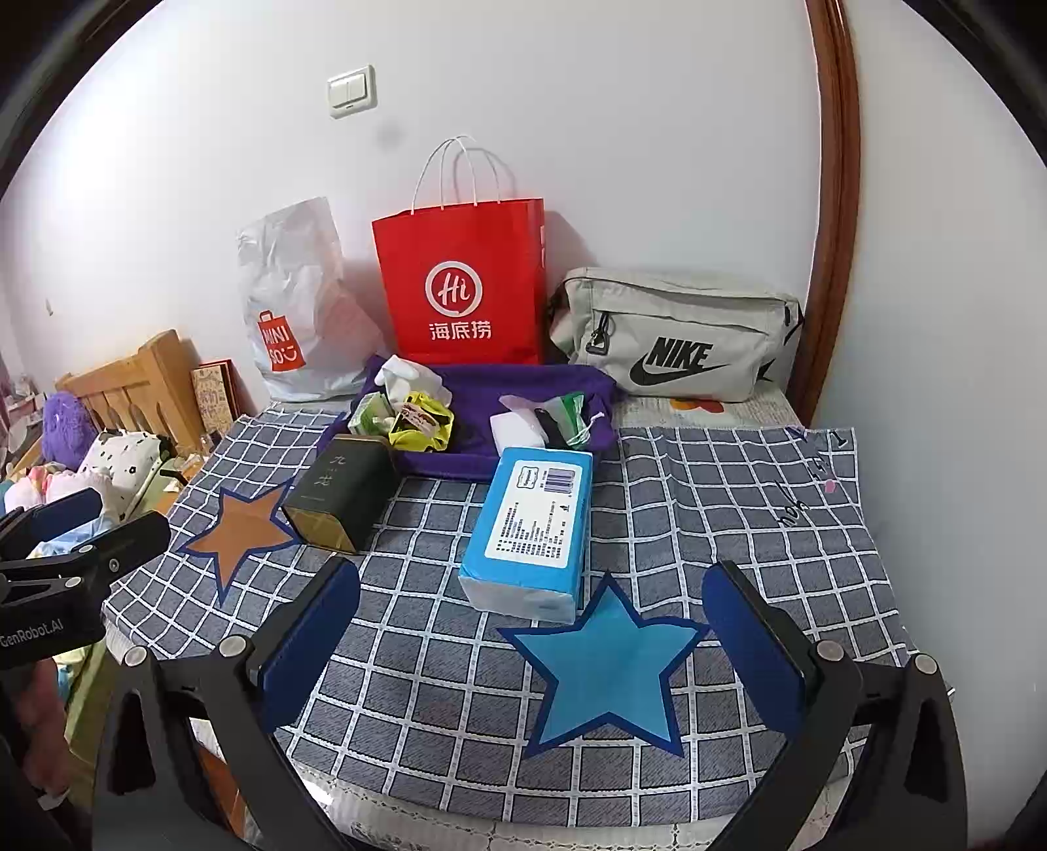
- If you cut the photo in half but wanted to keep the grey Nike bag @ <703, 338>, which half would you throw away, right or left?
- left
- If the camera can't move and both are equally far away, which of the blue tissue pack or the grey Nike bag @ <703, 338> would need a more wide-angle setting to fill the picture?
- the grey Nike bag
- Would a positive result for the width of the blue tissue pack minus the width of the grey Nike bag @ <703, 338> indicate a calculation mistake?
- yes
